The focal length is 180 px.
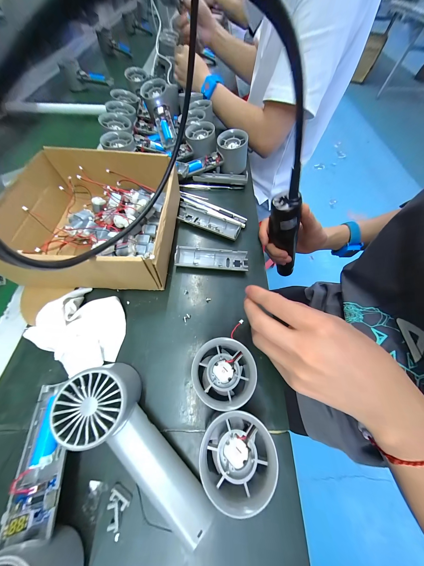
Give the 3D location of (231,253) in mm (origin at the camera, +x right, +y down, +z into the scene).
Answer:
(29, -45, 272)

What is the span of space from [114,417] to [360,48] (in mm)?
730

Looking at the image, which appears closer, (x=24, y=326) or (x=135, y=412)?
(x=135, y=412)

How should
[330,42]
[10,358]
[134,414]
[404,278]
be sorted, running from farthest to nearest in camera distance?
[330,42]
[404,278]
[10,358]
[134,414]

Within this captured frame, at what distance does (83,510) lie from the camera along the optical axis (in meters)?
0.152

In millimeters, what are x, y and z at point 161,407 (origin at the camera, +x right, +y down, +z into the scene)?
(-53, 130, 187)

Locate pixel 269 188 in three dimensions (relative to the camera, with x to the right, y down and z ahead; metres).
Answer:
(0.201, -0.330, 0.628)

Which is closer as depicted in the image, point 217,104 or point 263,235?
point 263,235

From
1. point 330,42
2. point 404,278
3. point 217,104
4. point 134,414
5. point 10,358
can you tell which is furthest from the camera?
point 217,104

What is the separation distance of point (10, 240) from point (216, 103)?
1.728 ft

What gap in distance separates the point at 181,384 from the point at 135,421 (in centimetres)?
5.3

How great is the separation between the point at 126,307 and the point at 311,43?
528 mm

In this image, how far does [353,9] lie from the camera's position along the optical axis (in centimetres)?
28.0

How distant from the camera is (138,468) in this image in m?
0.147

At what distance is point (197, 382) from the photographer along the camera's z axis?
6.16 inches

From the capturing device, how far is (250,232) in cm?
30.5

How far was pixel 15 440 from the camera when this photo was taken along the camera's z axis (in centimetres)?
16.8

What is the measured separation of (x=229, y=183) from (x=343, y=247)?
25.0cm

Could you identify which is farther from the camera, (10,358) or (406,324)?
(406,324)

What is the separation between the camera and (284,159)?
21.40 inches

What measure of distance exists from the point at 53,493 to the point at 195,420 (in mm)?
116

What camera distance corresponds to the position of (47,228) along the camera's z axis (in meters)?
0.263

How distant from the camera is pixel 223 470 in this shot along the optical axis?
0.443 feet
